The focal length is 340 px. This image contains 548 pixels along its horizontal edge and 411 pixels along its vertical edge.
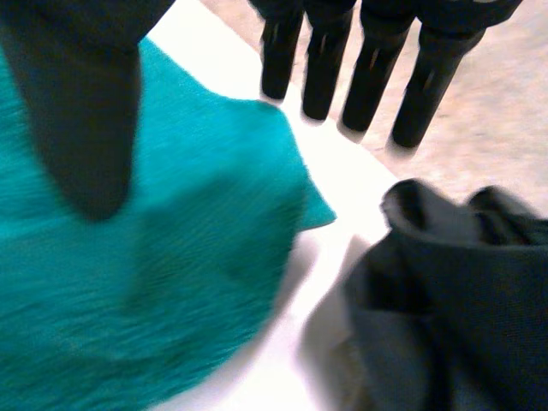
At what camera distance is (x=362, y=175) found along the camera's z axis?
439 mm

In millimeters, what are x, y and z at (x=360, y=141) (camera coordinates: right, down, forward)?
(139, -95, 526)

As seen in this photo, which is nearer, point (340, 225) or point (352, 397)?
point (352, 397)

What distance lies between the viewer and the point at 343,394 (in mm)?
176

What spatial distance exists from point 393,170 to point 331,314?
1.206 ft

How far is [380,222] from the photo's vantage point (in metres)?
0.364

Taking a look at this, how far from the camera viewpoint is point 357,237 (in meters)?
0.309

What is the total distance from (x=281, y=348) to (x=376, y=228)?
0.207m

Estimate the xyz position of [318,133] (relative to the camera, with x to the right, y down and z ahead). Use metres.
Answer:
(0.064, -0.094, 0.457)

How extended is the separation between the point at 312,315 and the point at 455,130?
38.6 centimetres

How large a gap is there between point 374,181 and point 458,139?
5.40 inches

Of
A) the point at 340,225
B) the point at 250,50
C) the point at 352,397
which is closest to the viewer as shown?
the point at 352,397

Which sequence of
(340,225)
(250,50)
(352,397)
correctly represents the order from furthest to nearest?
(250,50) → (340,225) → (352,397)

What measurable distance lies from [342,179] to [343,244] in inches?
4.91

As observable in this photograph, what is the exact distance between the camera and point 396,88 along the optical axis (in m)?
0.479

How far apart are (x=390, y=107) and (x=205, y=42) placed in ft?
0.898

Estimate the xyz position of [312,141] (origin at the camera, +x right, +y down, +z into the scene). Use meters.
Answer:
(0.051, -0.076, 0.421)

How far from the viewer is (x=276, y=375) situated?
162 millimetres

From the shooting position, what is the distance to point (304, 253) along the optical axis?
241 mm

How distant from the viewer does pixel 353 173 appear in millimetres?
426

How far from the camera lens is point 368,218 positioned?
1.153 feet
